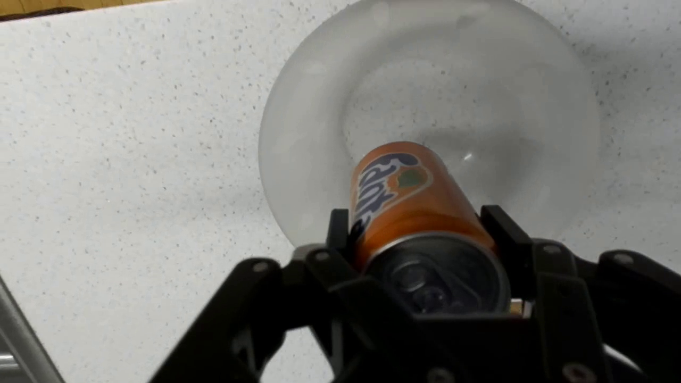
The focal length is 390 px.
Is the spot at (235, 295) nearer the camera than the spot at (65, 65), or is it the reverse? Reply in plain English.
Answer:
The spot at (235, 295), it seems.
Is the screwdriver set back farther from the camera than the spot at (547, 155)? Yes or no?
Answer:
I can't tell, because I don't see any screwdriver.
At which pixel can you see the can, and how far away, in cm?
Answer:
(409, 197), 14.8 cm
distance from camera to the spot at (55, 317)? Reply in plain English.
Answer:
I'd estimate 42.8 cm.
Give a pixel on the bowl, and its distance along the optical axis in cm.
Answer:
(303, 122), 24.2 cm
